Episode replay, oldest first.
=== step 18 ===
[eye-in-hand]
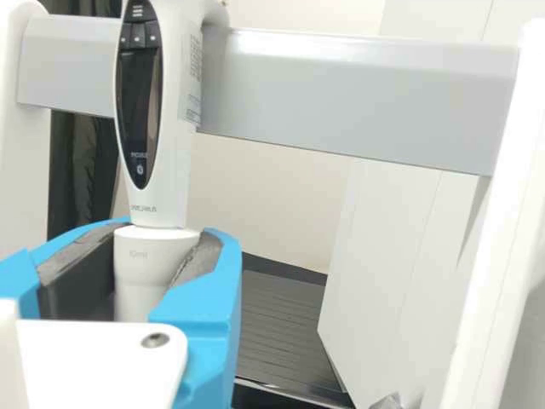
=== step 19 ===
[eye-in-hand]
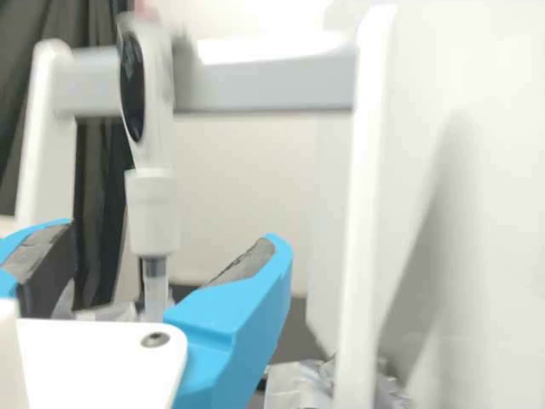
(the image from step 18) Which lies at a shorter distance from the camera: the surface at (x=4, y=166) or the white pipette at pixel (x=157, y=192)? The white pipette at pixel (x=157, y=192).
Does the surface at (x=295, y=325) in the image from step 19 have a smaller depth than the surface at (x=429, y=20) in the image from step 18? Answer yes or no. No.
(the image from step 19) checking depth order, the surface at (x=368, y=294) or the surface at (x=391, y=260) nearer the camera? The surface at (x=368, y=294).
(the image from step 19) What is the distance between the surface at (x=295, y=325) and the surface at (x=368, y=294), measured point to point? Approx. 43.5 centimetres.
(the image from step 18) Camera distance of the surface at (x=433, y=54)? Approx. 15.0 centimetres.
